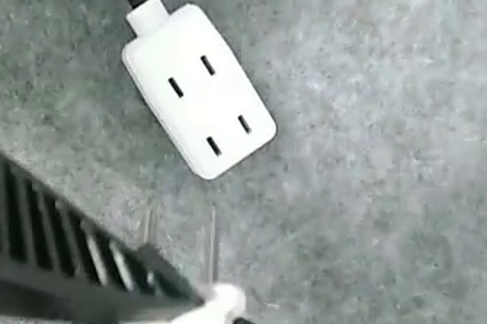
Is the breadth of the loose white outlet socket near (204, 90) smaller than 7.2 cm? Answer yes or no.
yes
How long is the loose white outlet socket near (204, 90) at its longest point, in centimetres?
My estimate is 6.1 cm.
